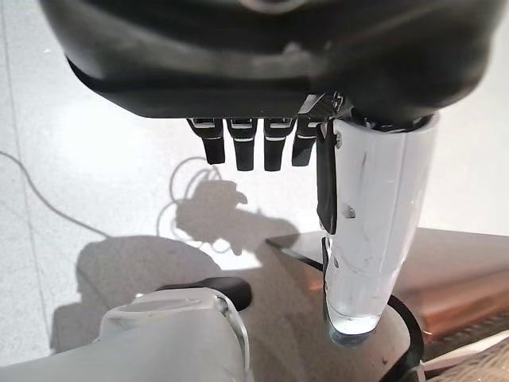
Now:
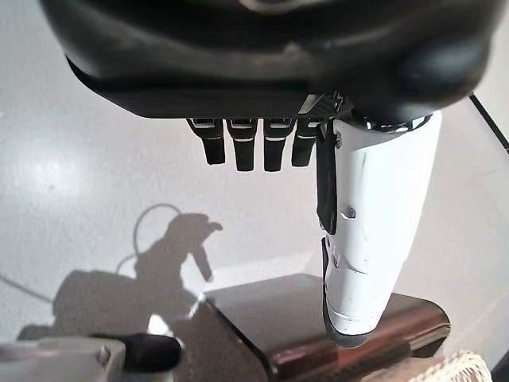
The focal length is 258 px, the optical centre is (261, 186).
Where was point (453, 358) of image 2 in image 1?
out of view
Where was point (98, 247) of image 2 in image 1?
[159, 189]
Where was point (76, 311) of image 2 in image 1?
[145, 252]
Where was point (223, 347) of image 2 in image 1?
[292, 291]
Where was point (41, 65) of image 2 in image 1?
out of view
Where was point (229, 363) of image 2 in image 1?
[299, 307]
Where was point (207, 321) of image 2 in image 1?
[275, 265]
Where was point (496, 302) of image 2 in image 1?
out of view
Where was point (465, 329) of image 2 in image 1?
out of view
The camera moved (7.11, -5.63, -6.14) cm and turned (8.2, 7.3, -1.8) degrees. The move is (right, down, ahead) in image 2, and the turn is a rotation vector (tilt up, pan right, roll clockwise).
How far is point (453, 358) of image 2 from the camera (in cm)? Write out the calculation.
In image 1: out of view, so can't triangulate
Depth ≈ 27.7 cm
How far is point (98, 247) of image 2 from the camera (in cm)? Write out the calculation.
In image 1: (159, 189)
Lens distortion: small
Corrected for the turn = (159, 189) rotated by (-8.2, -7.3, 1.8) degrees = (117, 224)
Parallax in y = 224 − 247 = -23 px
Pixels from centre = 224 − 186 = 38 px
Depth = (focal length × move down − pixels from centre × move ahead) / parallax = (258 × (-5.63) − 38 × (-6.14)) / (-23) = (-1452.54 − (-233.32)) / (-23) = -1219.22 / (-23) = 53.0 cm
